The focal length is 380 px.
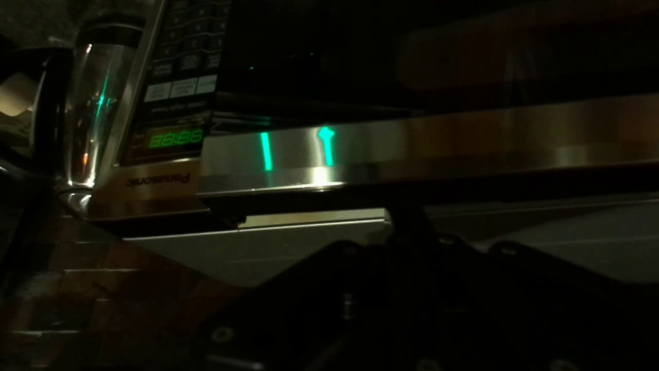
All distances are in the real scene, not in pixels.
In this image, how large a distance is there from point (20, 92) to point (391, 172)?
59.7 cm

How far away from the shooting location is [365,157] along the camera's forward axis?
0.616 feet

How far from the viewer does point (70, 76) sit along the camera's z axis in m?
0.444

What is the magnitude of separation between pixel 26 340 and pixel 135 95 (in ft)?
1.810

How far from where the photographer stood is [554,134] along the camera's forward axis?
175 mm

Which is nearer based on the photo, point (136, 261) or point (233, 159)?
point (233, 159)

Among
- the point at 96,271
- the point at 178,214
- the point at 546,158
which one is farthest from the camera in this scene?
the point at 96,271

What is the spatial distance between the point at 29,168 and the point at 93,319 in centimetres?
30.7

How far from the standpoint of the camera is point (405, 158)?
0.603 ft

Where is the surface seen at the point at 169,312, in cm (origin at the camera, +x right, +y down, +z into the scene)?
(-25.4, 19.5, 58.9)

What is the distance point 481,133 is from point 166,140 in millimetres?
194

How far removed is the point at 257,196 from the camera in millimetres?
196

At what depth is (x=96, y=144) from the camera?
1.408ft

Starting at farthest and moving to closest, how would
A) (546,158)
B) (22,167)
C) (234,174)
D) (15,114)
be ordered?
(15,114), (22,167), (234,174), (546,158)

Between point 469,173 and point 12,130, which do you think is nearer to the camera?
point 469,173

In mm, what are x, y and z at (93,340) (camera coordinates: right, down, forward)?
(-366, 235, 580)

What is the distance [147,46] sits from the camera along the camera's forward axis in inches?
11.74

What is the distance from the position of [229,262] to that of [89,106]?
11.13 inches

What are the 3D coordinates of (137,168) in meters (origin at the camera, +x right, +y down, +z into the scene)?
(-0.125, -0.012, 0.243)

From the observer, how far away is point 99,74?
1.482 ft

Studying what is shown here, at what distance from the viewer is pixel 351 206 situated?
0.203 meters

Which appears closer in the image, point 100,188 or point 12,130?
point 100,188

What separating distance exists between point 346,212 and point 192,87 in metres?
0.143
